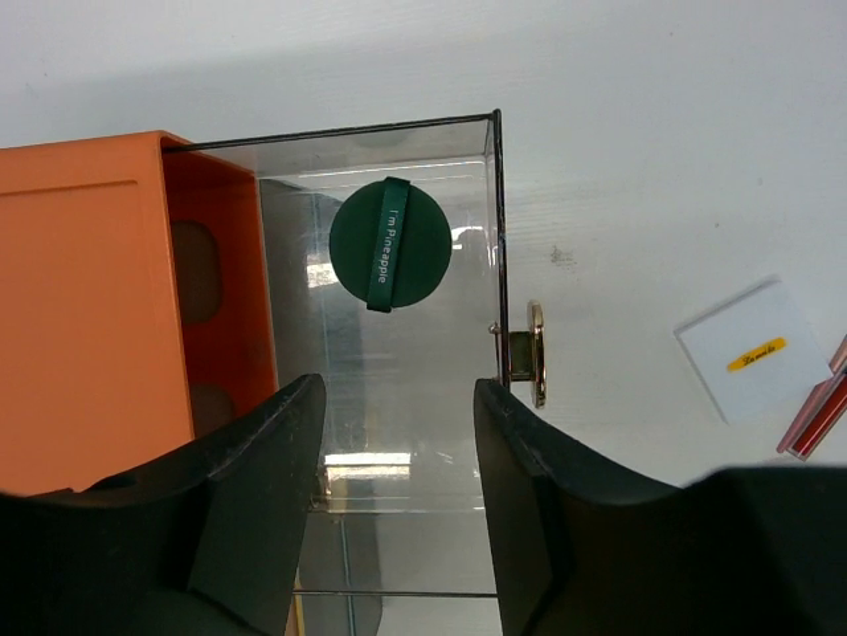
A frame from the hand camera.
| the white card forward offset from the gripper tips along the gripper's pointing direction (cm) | 12.9 |
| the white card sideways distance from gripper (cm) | right: 23.7 |
